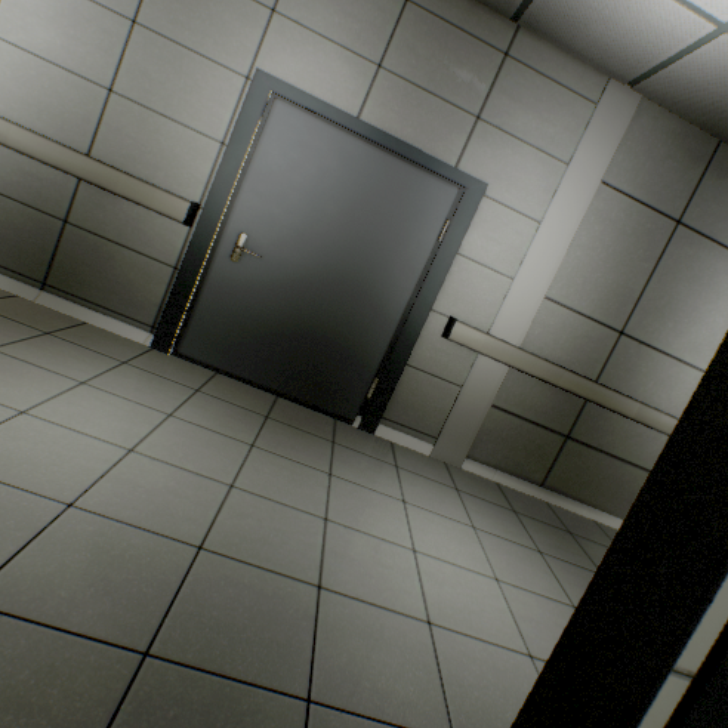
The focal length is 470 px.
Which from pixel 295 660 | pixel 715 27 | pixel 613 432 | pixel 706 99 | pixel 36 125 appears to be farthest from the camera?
pixel 613 432

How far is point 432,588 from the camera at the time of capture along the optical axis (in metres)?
2.31

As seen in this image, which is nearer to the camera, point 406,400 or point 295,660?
point 295,660

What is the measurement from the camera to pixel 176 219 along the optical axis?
351 cm

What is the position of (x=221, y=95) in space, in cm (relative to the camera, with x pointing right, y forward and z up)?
(-101, 336, 193)

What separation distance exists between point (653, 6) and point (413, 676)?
3.60 meters

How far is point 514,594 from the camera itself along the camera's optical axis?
254 centimetres

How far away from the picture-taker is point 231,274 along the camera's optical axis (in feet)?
11.9

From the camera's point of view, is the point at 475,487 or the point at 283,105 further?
the point at 475,487

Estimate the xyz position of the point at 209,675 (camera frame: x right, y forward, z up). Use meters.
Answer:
(-0.44, 1.48, -0.91)

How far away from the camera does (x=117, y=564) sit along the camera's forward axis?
173 cm

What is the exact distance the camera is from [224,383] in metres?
3.67

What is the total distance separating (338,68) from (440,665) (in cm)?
363

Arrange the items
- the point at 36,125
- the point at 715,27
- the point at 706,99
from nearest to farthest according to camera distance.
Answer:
the point at 715,27, the point at 706,99, the point at 36,125

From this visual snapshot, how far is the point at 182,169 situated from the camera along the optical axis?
3.48m

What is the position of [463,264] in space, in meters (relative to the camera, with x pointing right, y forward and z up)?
(0.80, 3.67, 0.80)

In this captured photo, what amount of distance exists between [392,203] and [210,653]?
2.98 m

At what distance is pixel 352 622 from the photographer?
1901mm

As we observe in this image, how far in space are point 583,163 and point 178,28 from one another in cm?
310

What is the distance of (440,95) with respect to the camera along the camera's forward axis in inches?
133

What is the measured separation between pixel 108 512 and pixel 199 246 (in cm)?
220

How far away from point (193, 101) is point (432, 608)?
3.54 metres

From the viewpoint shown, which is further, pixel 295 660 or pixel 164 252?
pixel 164 252
